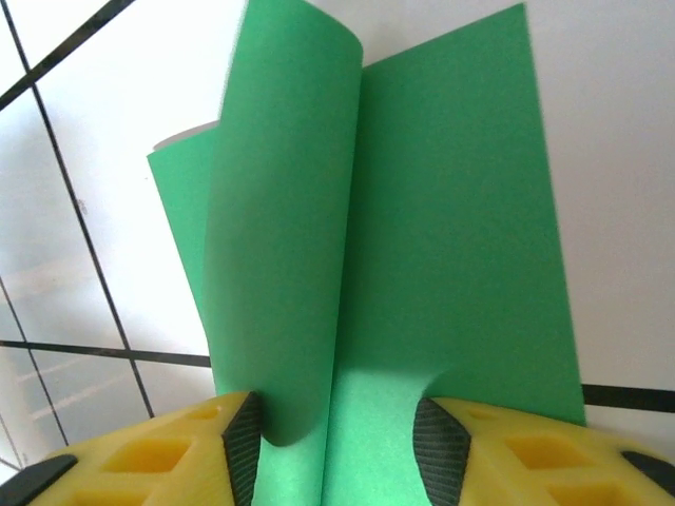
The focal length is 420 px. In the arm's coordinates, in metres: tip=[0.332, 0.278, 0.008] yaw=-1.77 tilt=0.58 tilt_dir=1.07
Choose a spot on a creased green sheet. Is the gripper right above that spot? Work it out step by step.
Creased green sheet: at (456, 311)
Spot straight below the gripper: (346, 411)
Gap right in the image ~ 0.023 m
Gap up in the image ~ 0.030 m
Image right, in the arm's axes = (cos(yaw), sin(yaw)) = (cos(-1.77), sin(-1.77)) = (-0.198, -0.980)
Image up, in the arm's axes = (-sin(yaw), cos(yaw)) = (0.980, -0.198)
Move = gap right * image right + gap up * image up = 0.023 * (-0.198, -0.980) + 0.030 * (0.980, -0.198) = (0.025, -0.028) m
Target = tip + move = (0.332, 0.278) + (0.025, -0.028) = (0.357, 0.250) m
Distance to move = sqrt(0.025**2 + (-0.028)**2) = 0.038 m
Lined up (within 0.02 m)? 0.038 >= 0.02, so no
